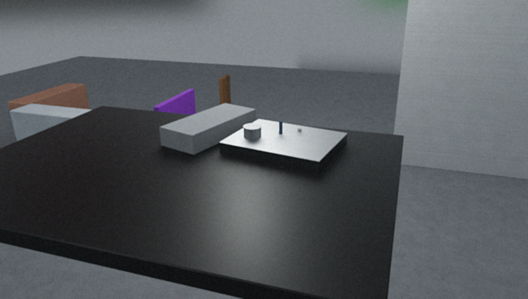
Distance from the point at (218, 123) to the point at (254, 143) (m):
0.112 m
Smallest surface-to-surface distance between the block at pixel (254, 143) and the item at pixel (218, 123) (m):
0.020 m
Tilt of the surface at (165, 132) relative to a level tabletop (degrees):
90°
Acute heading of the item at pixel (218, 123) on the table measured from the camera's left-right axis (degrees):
55°
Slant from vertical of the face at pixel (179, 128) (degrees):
89°
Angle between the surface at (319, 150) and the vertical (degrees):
90°
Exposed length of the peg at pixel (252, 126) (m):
0.024 m
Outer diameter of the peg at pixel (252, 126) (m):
0.038 m
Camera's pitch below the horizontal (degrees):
22°
